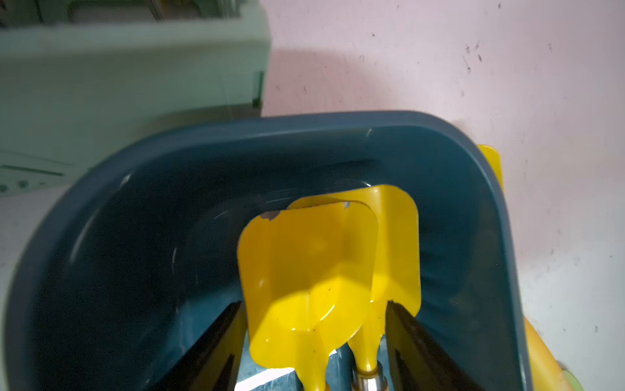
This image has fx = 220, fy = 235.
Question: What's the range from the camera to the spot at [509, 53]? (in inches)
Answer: Approx. 7.7 inches

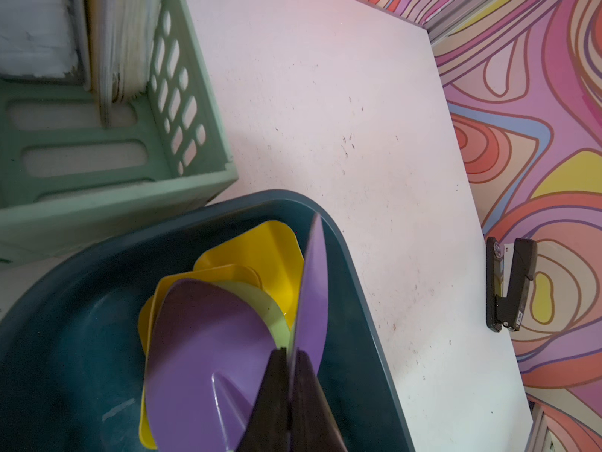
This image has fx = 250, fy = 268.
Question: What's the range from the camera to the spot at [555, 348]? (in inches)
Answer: Approx. 19.6 inches

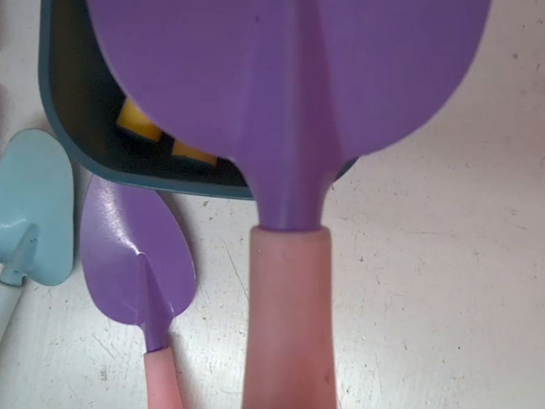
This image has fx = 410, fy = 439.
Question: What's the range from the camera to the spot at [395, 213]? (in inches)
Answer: Approx. 9.8 inches

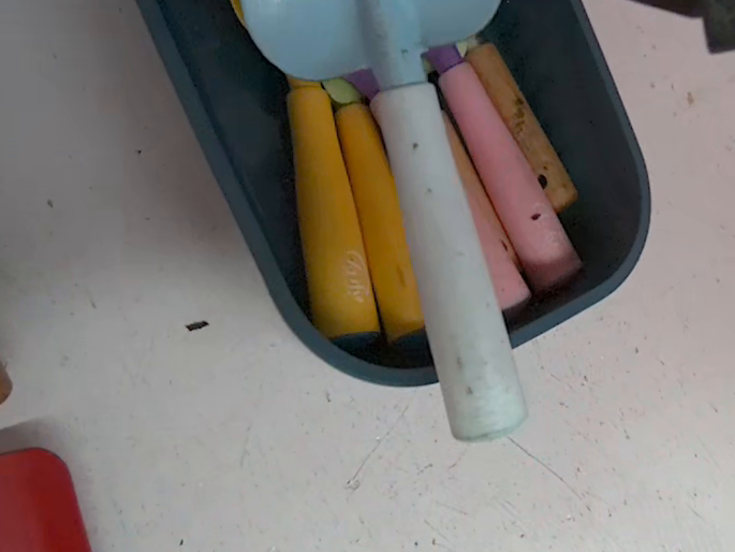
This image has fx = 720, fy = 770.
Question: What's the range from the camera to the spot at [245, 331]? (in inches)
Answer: Approx. 12.6 inches

